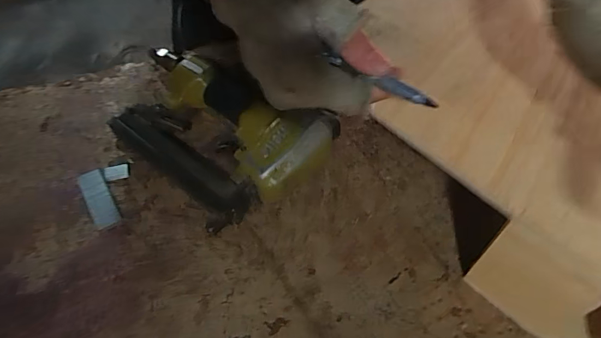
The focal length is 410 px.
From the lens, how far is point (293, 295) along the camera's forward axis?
35.8 cm

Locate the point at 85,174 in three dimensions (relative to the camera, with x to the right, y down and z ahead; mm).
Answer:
(-221, 6, 417)

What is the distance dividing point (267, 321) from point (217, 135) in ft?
0.691

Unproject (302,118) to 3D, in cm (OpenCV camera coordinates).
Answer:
(0.1, -4.8, 39.1)

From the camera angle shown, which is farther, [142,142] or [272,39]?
[142,142]

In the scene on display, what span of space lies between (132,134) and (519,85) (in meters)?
0.372

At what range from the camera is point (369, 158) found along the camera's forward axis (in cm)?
44.8

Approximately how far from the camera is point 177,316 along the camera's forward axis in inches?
13.83

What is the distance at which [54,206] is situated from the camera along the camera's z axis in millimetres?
400

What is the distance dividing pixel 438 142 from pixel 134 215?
288mm

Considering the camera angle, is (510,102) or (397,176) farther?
(397,176)

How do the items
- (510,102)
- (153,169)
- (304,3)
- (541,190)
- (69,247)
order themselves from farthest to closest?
(153,169)
(69,247)
(510,102)
(541,190)
(304,3)

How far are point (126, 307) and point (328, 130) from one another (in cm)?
24.0

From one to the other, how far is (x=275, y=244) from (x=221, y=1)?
0.219 meters

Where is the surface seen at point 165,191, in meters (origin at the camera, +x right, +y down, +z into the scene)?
(-0.138, 0.023, 0.416)

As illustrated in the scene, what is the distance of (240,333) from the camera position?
341 mm

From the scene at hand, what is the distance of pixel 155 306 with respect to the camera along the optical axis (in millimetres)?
355

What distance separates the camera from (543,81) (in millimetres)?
342

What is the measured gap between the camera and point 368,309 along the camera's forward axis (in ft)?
1.166

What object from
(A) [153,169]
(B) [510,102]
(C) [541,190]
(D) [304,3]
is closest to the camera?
(D) [304,3]

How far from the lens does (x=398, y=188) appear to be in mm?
426

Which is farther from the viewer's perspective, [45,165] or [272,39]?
[45,165]

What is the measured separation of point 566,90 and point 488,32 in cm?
8.6
